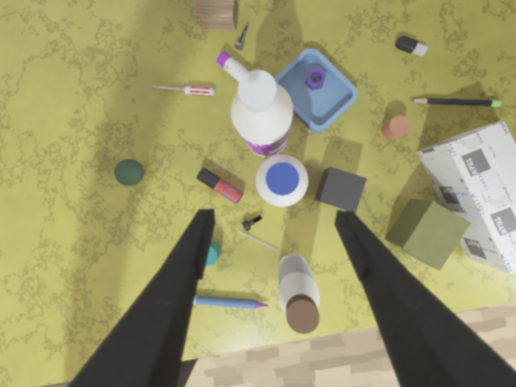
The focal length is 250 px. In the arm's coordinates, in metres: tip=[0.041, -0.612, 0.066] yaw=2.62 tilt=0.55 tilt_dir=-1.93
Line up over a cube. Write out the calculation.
Cube: pixel (340, 189)
Where the gripper would land: (276, 200)
Offset right in the image ≈ 0.079 m
Offset up in the image ≈ 0.012 m
Image right, in the arm's axes = (cos(yaw), sin(yaw)) = (cos(2.62), sin(2.62)) = (-0.867, 0.498)
Image up, in the arm's axes = (-sin(yaw), cos(yaw)) = (-0.498, -0.867)
Move = offset right × image right + offset up × image up = 0.079 × (-0.867, 0.498) + 0.012 × (-0.498, -0.867) = (-0.074, 0.029) m
Goal = tip + move = (0.041, -0.612) + (-0.074, 0.029) = (-0.033, -0.583) m
Distance to move = √((-0.074)² + 0.029²) = 0.079 m
Lined up before moving (within 0.02 m)? 0.079 ≥ 0.02, so no
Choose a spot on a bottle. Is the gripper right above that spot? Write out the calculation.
Bottle: pixel (281, 180)
Where the gripper would land: (276, 200)
Offset right in the image ≈ 0.005 m
Offset up in the image ≈ 0.019 m
Image right, in the arm's axes = (cos(yaw), sin(yaw)) = (cos(2.62), sin(2.62)) = (-0.867, 0.498)
Image up, in the arm's axes = (-sin(yaw), cos(yaw)) = (-0.498, -0.867)
Move = offset right × image right + offset up × image up = 0.005 × (-0.867, 0.498) + 0.019 × (-0.498, -0.867) = (-0.014, -0.014) m
Goal = tip + move = (0.041, -0.612) + (-0.014, -0.014) = (0.027, -0.626) m
Distance to move = √((-0.014)² + (-0.014)²) = 0.01980 m
Lined up (within 0.02 m)? 0.01980 < 0.02, so yes
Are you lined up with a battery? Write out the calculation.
Battery: pixel (220, 185)
Where the gripper would land: (276, 200)
Offset right in the image ≈ -0.080 m
Offset up in the image ≈ 0.015 m
Image right, in the arm's axes = (cos(yaw), sin(yaw)) = (cos(2.62), sin(2.62)) = (-0.867, 0.498)
Image up, in the arm's axes = (-sin(yaw), cos(yaw)) = (-0.498, -0.867)
Move = offset right × image right + offset up × image up = -0.080 × (-0.867, 0.498) + 0.015 × (-0.498, -0.867) = (0.062, -0.053) m
Goal = tip + move = (0.041, -0.612) + (0.062, -0.053) = (0.103, -0.665) m
Distance to move = √(0.062² + (-0.053)²) = 0.082 m
Lined up (within 0.02 m)? 0.082 ≥ 0.02, so no
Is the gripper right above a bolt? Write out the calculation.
Bolt: pixel (251, 223)
Where the gripper would land: (276, 200)
Offset right in the image ≈ -0.037 m
Offset up in the image ≈ -0.038 m
Image right, in the arm's axes = (cos(yaw), sin(yaw)) = (cos(2.62), sin(2.62)) = (-0.867, 0.498)
Image up, in the arm's axes = (-sin(yaw), cos(yaw)) = (-0.498, -0.867)
Move = offset right × image right + offset up × image up = -0.037 × (-0.867, 0.498) + (-0.038) × (-0.498, -0.867) = (0.051, 0.015) m
Goal = tip + move = (0.041, -0.612) + (0.051, 0.015) = (0.092, -0.597) m
Distance to move = √(0.051² + 0.015²) = 0.053 m
Lined up (within 0.02 m)? 0.053 ≥ 0.02, so no
